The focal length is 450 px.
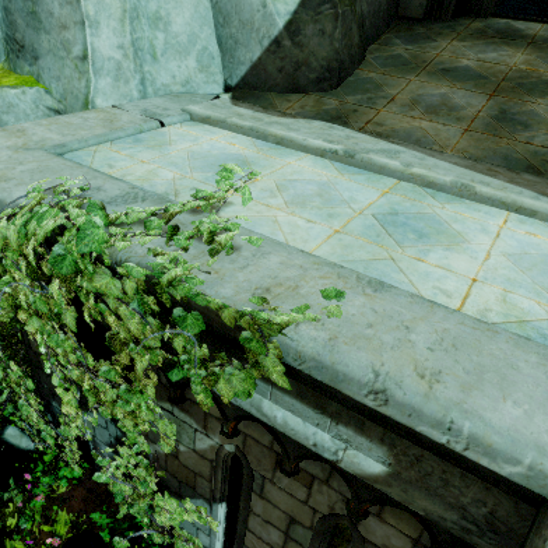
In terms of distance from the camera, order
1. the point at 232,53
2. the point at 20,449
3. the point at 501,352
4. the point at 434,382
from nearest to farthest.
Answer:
the point at 434,382 < the point at 501,352 < the point at 20,449 < the point at 232,53

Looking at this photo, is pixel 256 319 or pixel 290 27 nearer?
pixel 256 319

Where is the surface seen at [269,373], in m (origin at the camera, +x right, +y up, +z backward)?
(-0.03, -0.50, -2.17)

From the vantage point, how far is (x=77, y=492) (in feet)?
17.3

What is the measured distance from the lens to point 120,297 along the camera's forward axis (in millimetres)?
2625

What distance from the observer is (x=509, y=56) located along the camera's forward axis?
21.8 ft

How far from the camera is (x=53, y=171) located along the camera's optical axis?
3.50 meters

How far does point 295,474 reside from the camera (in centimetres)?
310

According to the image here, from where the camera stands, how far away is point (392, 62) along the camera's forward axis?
664cm

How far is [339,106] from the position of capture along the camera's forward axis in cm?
568

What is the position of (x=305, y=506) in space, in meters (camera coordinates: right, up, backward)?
(0.23, -1.77, -3.28)

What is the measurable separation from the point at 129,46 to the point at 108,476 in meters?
4.85

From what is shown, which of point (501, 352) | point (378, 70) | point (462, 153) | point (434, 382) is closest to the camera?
point (434, 382)

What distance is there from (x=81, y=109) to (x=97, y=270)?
3.73 m

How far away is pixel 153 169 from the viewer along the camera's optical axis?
3929 mm

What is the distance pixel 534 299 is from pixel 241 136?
3368 millimetres

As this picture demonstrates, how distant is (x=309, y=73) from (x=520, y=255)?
12.3 feet

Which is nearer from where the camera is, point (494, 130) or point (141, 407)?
point (141, 407)

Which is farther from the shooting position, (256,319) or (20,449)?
(20,449)

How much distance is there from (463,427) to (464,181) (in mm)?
2878

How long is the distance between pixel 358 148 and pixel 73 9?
3.48m

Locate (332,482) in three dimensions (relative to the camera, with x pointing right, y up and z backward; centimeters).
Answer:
(39, -144, -299)

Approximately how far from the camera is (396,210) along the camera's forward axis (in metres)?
3.74
